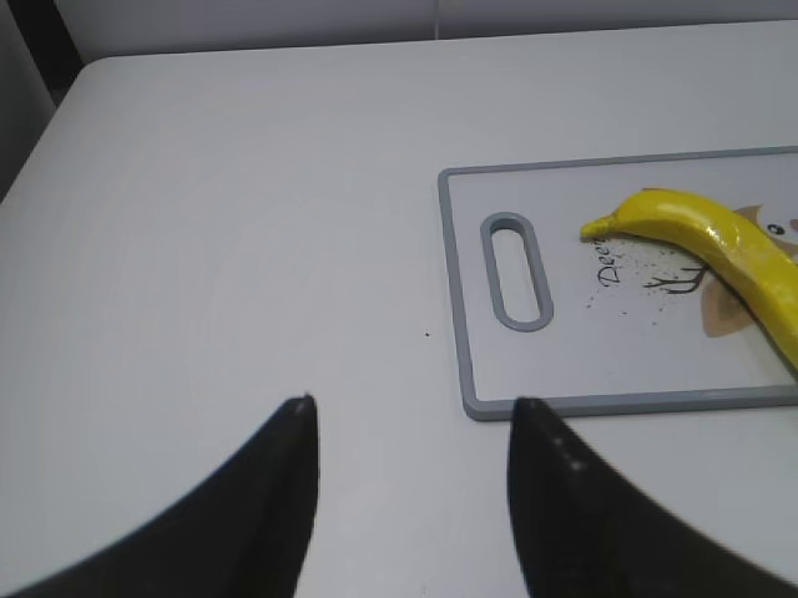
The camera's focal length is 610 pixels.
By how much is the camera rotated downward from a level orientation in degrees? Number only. 52
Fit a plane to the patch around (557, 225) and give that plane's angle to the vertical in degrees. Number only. 89
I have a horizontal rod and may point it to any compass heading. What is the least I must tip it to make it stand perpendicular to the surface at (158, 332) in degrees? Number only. 90
